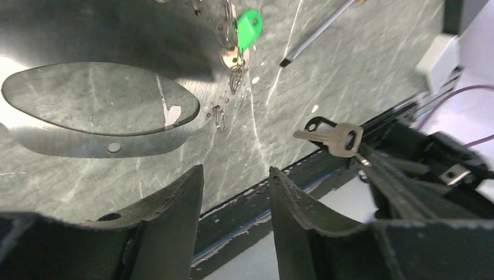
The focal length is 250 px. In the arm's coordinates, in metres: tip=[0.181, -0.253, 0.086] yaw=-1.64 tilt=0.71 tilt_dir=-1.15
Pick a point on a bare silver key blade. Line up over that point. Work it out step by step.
Bare silver key blade: at (337, 138)
Going straight down, the gripper lands at: (180, 120)
Error right in the picture ≈ 0.072 m
Error up in the picture ≈ 0.004 m
Picture right, in the arm's axes = (cos(yaw), sin(yaw)) = (cos(-1.64), sin(-1.64)) = (-0.069, -0.998)
Picture up, in the arm's axes = (-sin(yaw), cos(yaw)) = (0.998, -0.069)
Move = error right × picture right + error up × picture up = 0.072 × (-0.069, -0.998) + 0.004 × (0.998, -0.069) = (-0.001, -0.072) m
Target = tip + move = (0.181, -0.253) + (-0.001, -0.072) = (0.180, -0.325) m
Distance to move = √((-0.001)² + (-0.072)²) = 0.072 m
Lined up already (within 0.02 m)? 0.072 ≥ 0.02, so no
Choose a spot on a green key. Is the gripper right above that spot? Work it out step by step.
Green key: at (249, 21)
Going straight down, the gripper lands at: (180, 120)
Error right in the picture ≈ 0.061 m
Error up in the picture ≈ 0.068 m
Picture right, in the arm's axes = (cos(yaw), sin(yaw)) = (cos(-1.64), sin(-1.64)) = (-0.069, -0.998)
Picture up, in the arm's axes = (-sin(yaw), cos(yaw)) = (0.998, -0.069)
Move = error right × picture right + error up × picture up = 0.061 × (-0.069, -0.998) + 0.068 × (0.998, -0.069) = (0.064, -0.066) m
Target = tip + move = (0.181, -0.253) + (0.064, -0.066) = (0.245, -0.319) m
Distance to move = √(0.064² + (-0.066)²) = 0.092 m
Lined up (within 0.02 m)? 0.092 ≥ 0.02, so no
